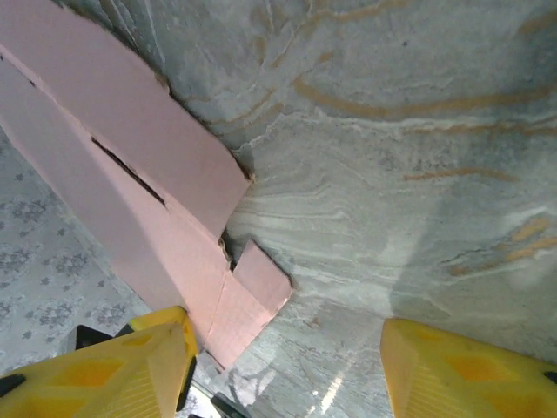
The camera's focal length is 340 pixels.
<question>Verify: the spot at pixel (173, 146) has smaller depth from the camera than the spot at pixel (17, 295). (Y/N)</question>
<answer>Y</answer>
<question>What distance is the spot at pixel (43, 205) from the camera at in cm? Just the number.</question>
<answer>59.0</answer>
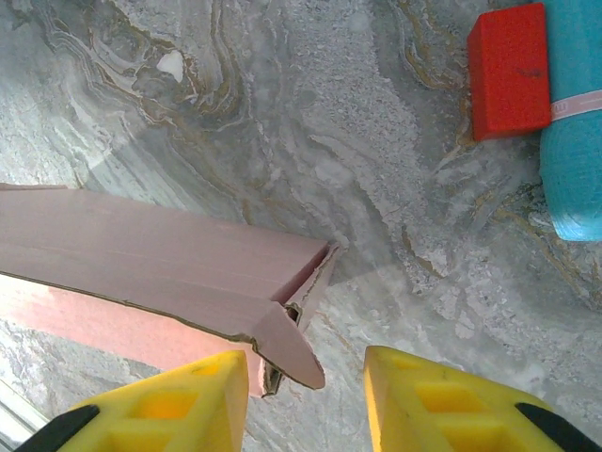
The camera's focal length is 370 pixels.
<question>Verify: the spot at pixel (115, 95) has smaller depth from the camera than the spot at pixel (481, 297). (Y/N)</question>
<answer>N</answer>
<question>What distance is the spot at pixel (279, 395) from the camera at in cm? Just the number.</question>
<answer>25.2</answer>
